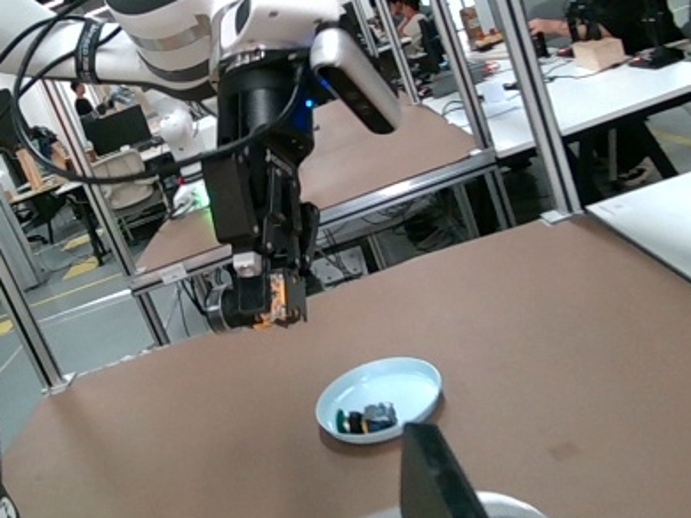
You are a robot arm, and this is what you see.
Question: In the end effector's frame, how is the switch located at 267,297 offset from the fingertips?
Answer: Right: 2.5 cm, down: 5.8 cm and forward: 32.5 cm

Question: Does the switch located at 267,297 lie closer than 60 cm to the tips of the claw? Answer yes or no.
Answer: Yes

